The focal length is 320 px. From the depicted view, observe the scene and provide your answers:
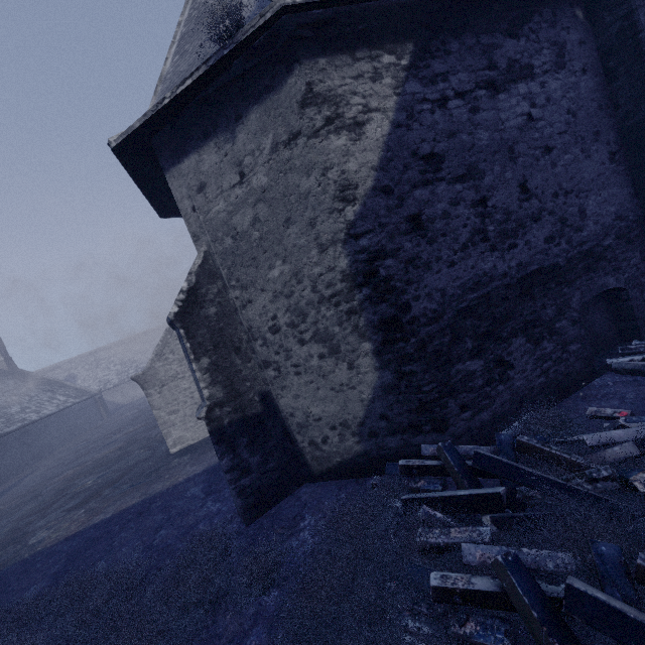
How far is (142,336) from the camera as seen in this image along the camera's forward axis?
50.3m

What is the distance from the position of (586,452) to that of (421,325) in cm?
254

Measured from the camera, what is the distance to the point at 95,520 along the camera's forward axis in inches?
350

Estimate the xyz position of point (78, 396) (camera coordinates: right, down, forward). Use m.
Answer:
(-24.72, 7.49, 32.62)

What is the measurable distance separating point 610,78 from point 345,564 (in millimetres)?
9571

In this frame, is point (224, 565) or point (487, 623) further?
point (224, 565)

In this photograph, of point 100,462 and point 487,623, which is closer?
point 487,623

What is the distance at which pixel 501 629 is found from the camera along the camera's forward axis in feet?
8.55

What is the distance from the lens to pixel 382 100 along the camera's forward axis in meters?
5.05

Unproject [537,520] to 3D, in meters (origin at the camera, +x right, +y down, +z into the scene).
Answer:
(2.35, 2.16, 3.52)

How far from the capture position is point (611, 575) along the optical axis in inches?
99.7

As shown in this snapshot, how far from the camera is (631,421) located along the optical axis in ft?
15.1

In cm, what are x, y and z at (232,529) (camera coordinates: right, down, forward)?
(-167, 384, 598)

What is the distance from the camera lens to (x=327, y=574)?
3693 millimetres

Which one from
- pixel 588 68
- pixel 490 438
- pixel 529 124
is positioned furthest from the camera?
pixel 588 68

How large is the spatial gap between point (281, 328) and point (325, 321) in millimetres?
889

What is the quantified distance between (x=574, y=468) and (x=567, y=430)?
0.97 metres

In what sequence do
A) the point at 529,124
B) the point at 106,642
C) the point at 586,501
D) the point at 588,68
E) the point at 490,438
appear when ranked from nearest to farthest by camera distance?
the point at 586,501 < the point at 106,642 < the point at 490,438 < the point at 529,124 < the point at 588,68

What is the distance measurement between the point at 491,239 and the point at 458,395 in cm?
270

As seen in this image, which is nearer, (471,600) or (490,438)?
(471,600)

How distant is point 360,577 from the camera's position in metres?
3.68

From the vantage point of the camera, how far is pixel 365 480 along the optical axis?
231 inches

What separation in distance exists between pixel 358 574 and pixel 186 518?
16.3ft
